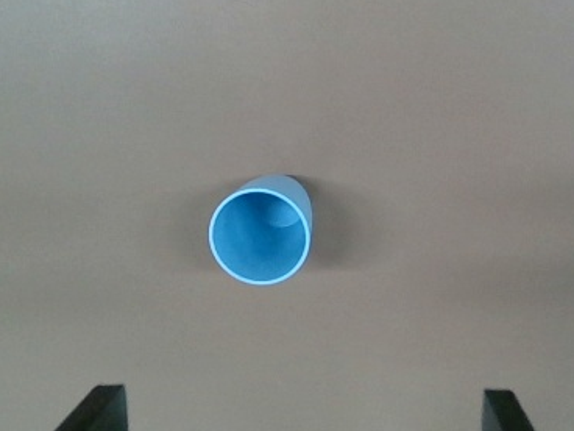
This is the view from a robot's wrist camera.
**Which is at a greater distance from the camera, the spot at pixel 55,356 or the spot at pixel 279,233?**
The spot at pixel 55,356.

**How far does the spot at pixel 14,425 lie from the point of view of this shot?**
Approximately 68.5 centimeters.

**Could you estimate how far the spot at pixel 91,286 is from the camera?**
Approximately 62.5 centimeters.

**How far away does the spot at pixel 339,391 sit from the point where this was shot?**
Approximately 62.1 centimeters.

**From the camera, how far is the spot at pixel 537,345?**
Approximately 57.7 centimeters.

